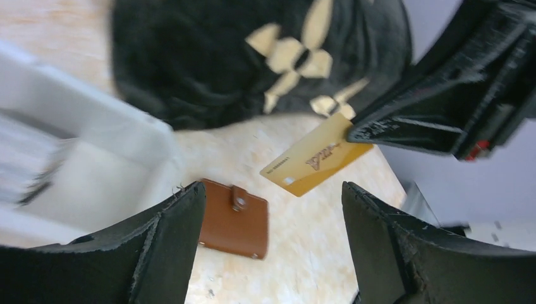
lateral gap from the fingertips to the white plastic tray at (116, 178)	Left by 6.4 inches
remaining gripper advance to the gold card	2.5 inches
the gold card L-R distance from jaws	Right by 1.6 inches
